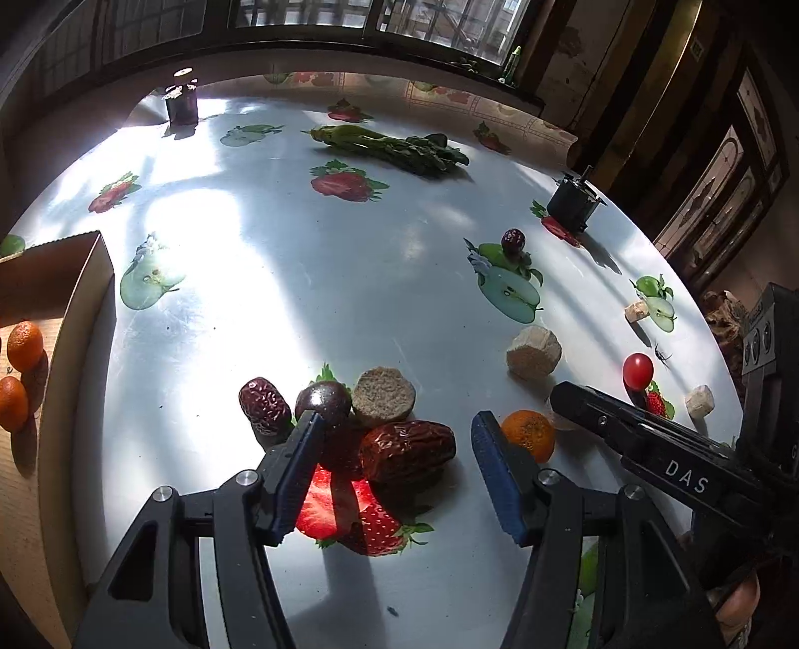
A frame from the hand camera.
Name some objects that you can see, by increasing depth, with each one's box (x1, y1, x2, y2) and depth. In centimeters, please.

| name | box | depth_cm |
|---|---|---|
| dried red date | [360, 420, 456, 483] | 11.7 |
| dark round fruit | [239, 377, 292, 436] | 11.9 |
| dark round fruit | [294, 381, 352, 427] | 12.6 |
| beige cut root piece | [352, 367, 415, 427] | 13.2 |
| small orange fruit | [501, 410, 555, 463] | 13.4 |
| beige cut root piece | [506, 325, 562, 380] | 16.6 |
| red cherry tomato | [623, 353, 654, 391] | 19.0 |
| beige cut root piece | [624, 300, 650, 324] | 24.4 |
| dark round fruit | [501, 228, 526, 257] | 24.8 |
| green leafy vegetable | [307, 124, 469, 177] | 30.4 |
| black cylindrical motor | [547, 166, 605, 234] | 31.5 |

